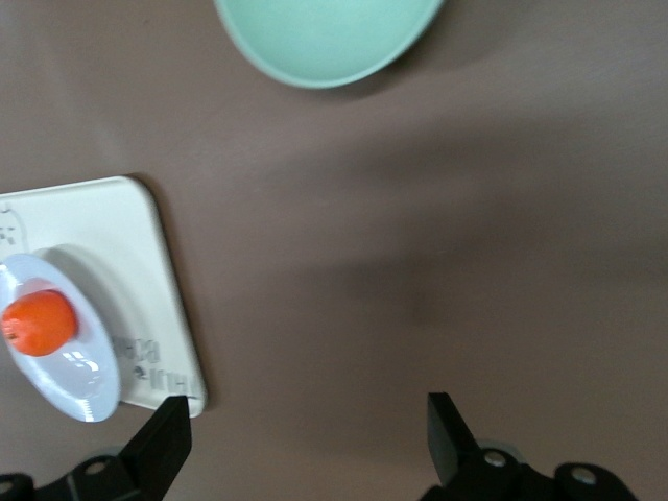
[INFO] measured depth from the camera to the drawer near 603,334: Not in this picture.
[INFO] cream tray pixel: 126,262
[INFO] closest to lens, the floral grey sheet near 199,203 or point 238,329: Not in the image.
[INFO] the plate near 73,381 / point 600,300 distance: 63 centimetres.
